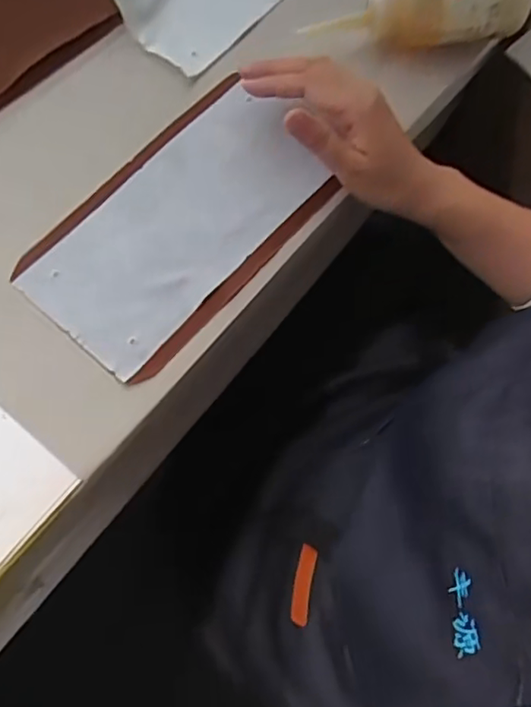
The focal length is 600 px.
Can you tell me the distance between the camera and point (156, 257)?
0.437 meters

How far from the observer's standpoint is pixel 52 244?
0.433 m

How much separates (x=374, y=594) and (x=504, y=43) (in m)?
0.489

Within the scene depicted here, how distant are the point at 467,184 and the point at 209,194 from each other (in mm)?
198

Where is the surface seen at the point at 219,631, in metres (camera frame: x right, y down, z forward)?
(-0.045, 0.269, 0.573)

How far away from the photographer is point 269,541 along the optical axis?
51.0 centimetres

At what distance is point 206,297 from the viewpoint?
1.407 ft

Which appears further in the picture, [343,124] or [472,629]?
[343,124]

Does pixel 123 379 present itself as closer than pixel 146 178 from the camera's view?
Yes

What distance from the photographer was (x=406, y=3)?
48.4cm

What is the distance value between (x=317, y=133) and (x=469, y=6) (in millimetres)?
184

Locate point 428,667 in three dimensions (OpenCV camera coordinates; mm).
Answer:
(81, 156, 295)

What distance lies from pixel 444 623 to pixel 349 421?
0.863ft

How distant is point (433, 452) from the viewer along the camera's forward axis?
1.110ft

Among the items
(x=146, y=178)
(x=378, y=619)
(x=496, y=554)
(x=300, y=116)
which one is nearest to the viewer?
(x=496, y=554)

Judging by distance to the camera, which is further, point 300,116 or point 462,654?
point 300,116

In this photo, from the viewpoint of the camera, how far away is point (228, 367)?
0.574 meters

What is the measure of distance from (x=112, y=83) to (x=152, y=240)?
14.0cm

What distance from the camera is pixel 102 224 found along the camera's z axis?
43.7 centimetres

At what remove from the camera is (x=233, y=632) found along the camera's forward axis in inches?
22.21

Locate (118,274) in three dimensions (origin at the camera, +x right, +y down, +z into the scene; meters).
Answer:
(-0.104, -0.055, 0.430)

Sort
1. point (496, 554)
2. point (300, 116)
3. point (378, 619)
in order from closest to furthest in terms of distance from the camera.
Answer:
point (496, 554) < point (378, 619) < point (300, 116)

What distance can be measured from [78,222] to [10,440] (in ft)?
0.531
